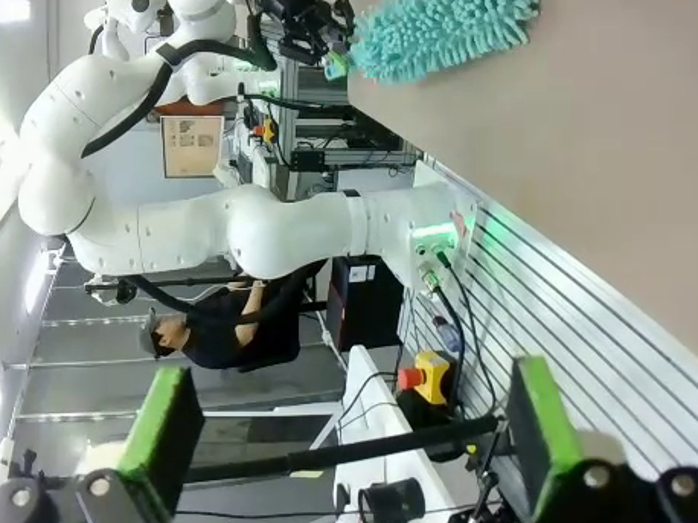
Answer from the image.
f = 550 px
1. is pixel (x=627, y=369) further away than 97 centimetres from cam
nope
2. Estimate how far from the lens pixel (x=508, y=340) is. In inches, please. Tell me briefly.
Relative to the camera, pixel (x=508, y=340) sits at a depth of 32.6 inches.
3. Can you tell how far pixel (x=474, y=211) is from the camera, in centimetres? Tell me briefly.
From where the picture was taken, pixel (x=474, y=211) is about 88.5 centimetres away.
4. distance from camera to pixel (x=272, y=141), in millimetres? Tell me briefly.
Pixel (x=272, y=141) has a depth from the camera of 2494 millimetres.
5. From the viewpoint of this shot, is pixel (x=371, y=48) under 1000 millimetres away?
yep
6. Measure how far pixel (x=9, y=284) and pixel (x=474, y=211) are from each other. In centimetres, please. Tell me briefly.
The vector from pixel (x=9, y=284) to pixel (x=474, y=211) has a length of 468.5 centimetres.
